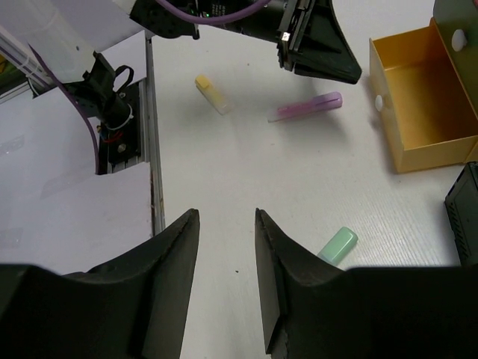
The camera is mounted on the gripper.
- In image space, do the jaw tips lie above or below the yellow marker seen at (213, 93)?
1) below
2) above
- 1
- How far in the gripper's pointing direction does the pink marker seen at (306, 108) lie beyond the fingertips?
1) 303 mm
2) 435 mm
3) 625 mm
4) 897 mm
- 1
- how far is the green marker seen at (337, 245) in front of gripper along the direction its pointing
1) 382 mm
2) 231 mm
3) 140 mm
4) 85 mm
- 4
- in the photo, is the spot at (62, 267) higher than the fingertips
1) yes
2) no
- 2
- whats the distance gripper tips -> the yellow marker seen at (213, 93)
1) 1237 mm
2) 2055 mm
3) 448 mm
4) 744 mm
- 3
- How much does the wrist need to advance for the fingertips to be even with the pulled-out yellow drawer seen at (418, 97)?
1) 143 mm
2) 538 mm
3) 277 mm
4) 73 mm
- 3
